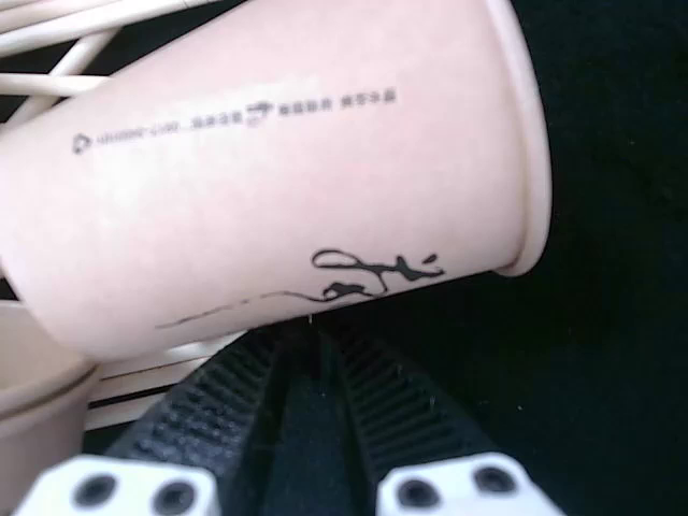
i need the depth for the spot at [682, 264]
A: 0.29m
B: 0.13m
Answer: B: 0.13m
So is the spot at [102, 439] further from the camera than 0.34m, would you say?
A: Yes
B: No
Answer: B: No
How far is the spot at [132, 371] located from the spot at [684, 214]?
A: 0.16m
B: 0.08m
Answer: A: 0.16m
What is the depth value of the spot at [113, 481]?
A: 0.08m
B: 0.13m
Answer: A: 0.08m
